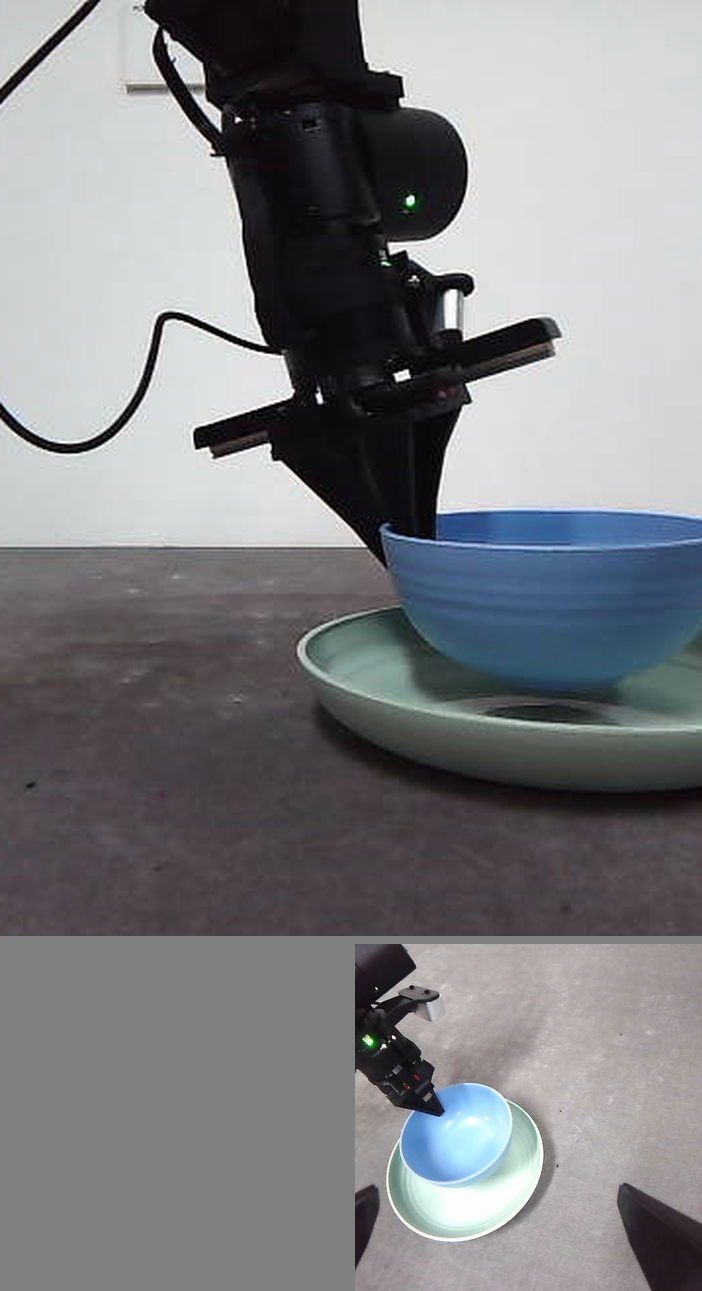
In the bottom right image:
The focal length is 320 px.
Determine if the end effector, advanced 19 centimetres along its pointing direction, would still be short of the bowl at column 460, row 1135.
Yep

How far past the fingertips, in the pointing direction, is the plate at column 514, row 1190, in cm? Round it.
23 centimetres

Does the plate at column 514, row 1190 lie left or right of the jaws?
Right

